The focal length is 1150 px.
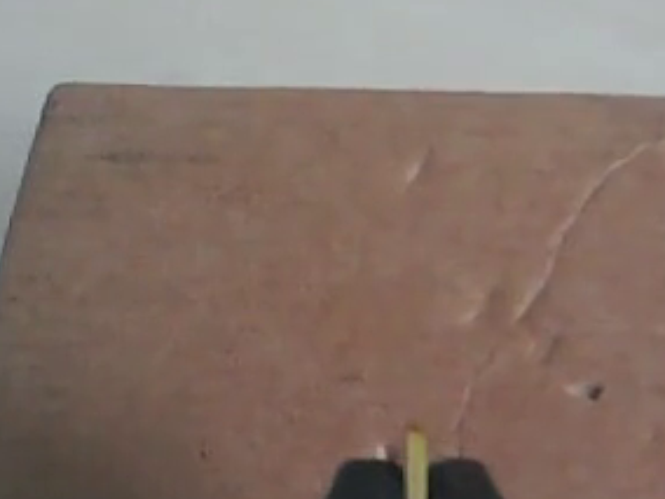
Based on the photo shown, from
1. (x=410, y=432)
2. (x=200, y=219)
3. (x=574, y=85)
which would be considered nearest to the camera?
(x=410, y=432)

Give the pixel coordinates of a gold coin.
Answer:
(415, 455)

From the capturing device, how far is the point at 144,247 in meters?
0.20

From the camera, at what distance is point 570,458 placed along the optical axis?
0.17 m

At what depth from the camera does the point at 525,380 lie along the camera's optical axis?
177mm

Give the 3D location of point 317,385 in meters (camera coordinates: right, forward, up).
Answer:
(-0.002, 0.179, -0.021)

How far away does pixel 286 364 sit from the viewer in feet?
0.60

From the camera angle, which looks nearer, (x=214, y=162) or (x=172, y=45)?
(x=214, y=162)

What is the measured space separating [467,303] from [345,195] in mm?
29

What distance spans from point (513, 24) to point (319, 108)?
166 mm

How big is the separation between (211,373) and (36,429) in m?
0.03

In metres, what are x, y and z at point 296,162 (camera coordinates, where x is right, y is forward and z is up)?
(-0.006, 0.202, 0.015)

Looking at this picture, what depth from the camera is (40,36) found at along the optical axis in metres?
0.37

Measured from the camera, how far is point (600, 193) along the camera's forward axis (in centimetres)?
19.3

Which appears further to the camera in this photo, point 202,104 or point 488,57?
point 488,57

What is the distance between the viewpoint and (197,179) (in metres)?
0.20

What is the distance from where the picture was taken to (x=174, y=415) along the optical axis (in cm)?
17.9

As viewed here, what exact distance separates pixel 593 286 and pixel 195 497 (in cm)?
7.0
